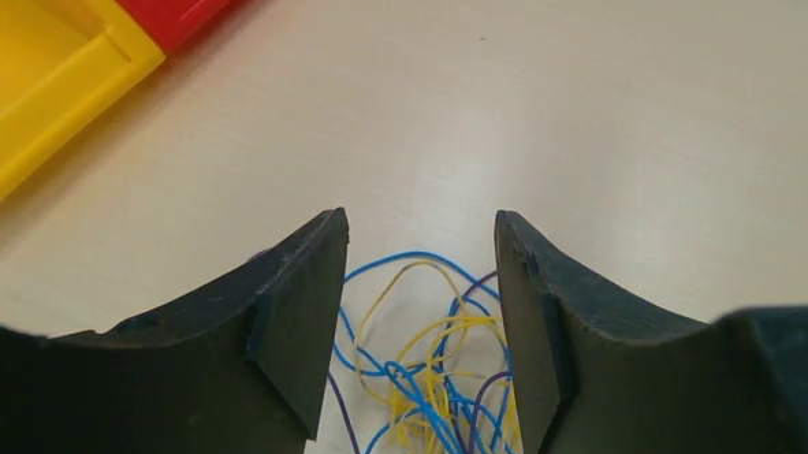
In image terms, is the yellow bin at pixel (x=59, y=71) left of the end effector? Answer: yes
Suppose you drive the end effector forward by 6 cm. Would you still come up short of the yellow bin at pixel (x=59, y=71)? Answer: yes
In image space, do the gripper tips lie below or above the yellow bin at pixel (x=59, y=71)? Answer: below
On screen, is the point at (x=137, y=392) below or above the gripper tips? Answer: below
